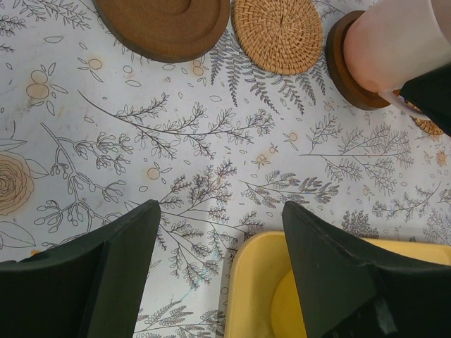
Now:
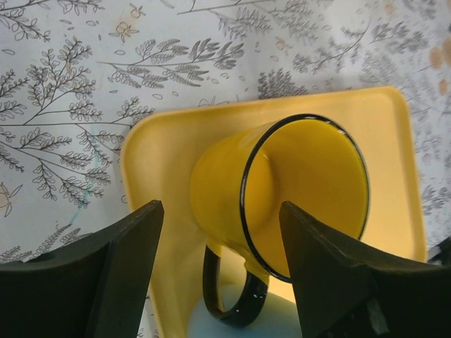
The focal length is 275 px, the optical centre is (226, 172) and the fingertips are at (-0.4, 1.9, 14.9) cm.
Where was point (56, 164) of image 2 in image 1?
[187, 250]
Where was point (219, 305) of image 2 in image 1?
out of view
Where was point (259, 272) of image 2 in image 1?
out of view
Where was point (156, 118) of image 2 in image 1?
[268, 235]
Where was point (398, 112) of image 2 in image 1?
out of view
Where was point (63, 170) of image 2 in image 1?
[190, 255]
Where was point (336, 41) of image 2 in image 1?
[409, 196]
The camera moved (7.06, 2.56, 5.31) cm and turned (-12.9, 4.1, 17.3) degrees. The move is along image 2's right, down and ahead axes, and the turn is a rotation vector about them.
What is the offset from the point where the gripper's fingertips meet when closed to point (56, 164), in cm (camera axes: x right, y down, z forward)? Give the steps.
In image 1: (187, 250)
Lens distortion: small
With the camera's turn undone = (187, 250) rotated by (12.9, -4.1, -17.3) degrees = (184, 198)
Disparity in x = 184 - 56 = 128 px
Pixels from centre = 184 - 226 = -42 px
Depth = (focal length * move right - pixels from centre * move ahead) / disparity = (275 * 7.06 - (-42) * 5.31) / 128 = (1941.5 - (-223.02)) / 128 = 2164.52 / 128 = 16.9 cm
Right of the camera ~ -10.7 cm
Down from the camera ~ -0.5 cm
Offset = (right, down, depth) - fingertips = (-10.7, -0.5, 16.9) - (-0.4, 1.9, 14.9) = (-10.3, -2.4, 2.0) cm
If I closed now, would that point be between the fingertips? no
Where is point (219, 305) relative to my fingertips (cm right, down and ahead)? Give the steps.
In image 1: out of view, so can't triangulate
Depth by eye ~ 16.0 cm
Right of the camera = (x - centre x) * depth / focal length = (219 - 226) * 16.0 / 275 = -0.4 cm
Down from the camera = (y - centre y) * depth / focal length = (305 - 172) * 16.0 / 275 = 7.7 cm
Offset = (right, down, depth) - fingertips = (-0.4, 7.7, 16.0) - (-0.4, 1.9, 14.9) = (0.0, 5.8, 1.1) cm
If I closed now, would that point be between the fingertips? no
